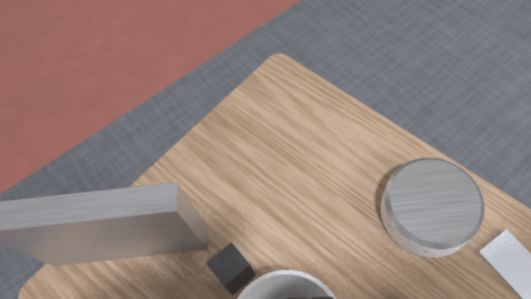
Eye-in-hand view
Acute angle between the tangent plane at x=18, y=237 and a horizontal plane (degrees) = 90 deg
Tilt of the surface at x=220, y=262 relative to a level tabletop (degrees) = 0 deg
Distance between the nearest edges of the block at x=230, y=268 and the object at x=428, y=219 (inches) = 5 in
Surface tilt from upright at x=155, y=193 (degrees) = 90 deg
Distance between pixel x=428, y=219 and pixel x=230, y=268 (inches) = 7 in
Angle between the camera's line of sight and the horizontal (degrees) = 60 deg
